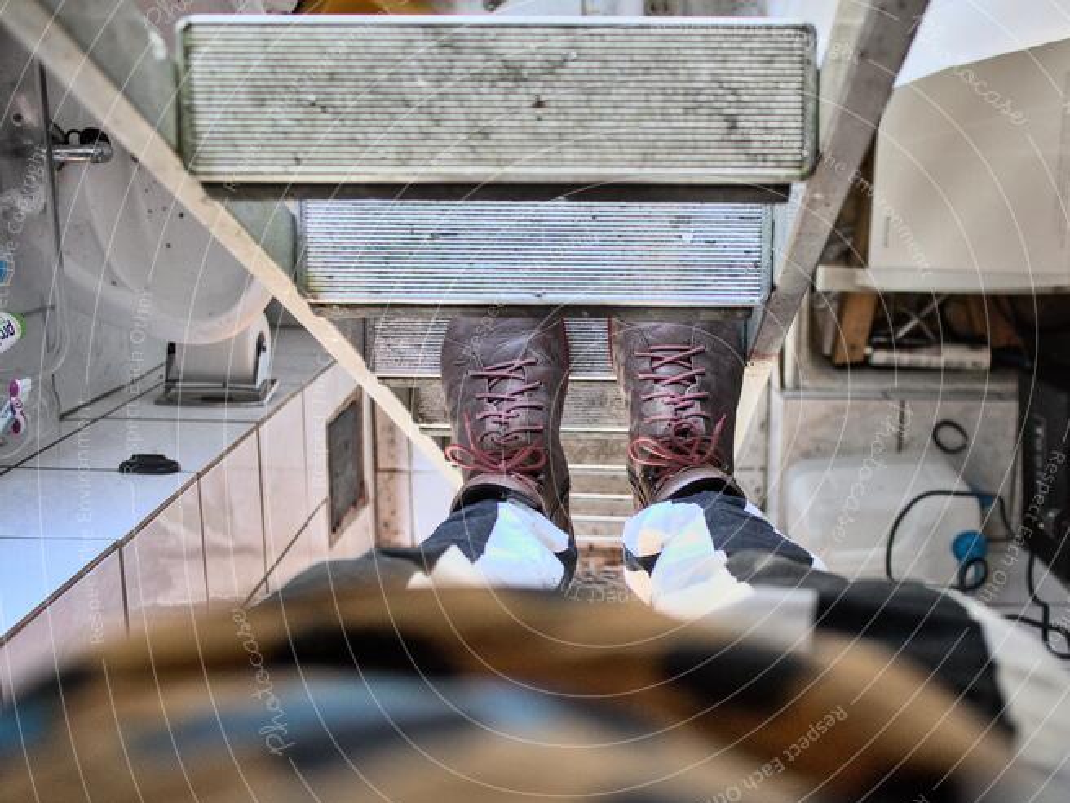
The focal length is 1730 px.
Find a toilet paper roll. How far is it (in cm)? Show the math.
Pixel: (225, 356)
Edges: (175, 372), (268, 343)
Span in the image = √((268 - 175)² + (372 - 343)²) = 97 px
Physical span ≈ 12.6 cm
Depth = focal length · physical span / span in the image = 1730 · 12.6 / 97 = 224.7 cm
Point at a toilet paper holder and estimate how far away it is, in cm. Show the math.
Pixel: (221, 371)
Edges: (163, 384), (271, 358)
Span in the image = √((271 - 163)² + (384 - 358)²) = 111 px
Physical span ≈ 14.3 cm
Depth = focal length · physical span / span in the image = 1730 · 14.3 / 111 = 222.9 cm
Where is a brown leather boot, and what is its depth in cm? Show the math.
Pixel: (509, 410)
Edges: (495, 317), (522, 500)
Span in the image = √((522 - 495)² + (500 - 317)²) = 185 px
Physical span ≈ 20.0 cm
Depth = focal length · physical span / span in the image = 1730 · 20.0 / 185 = 187.0 cm
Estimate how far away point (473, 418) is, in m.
1.870
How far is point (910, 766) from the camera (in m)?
1.523
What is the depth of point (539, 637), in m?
1.615
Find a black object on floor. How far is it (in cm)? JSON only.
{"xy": [1069, 470], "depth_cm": 265.0}
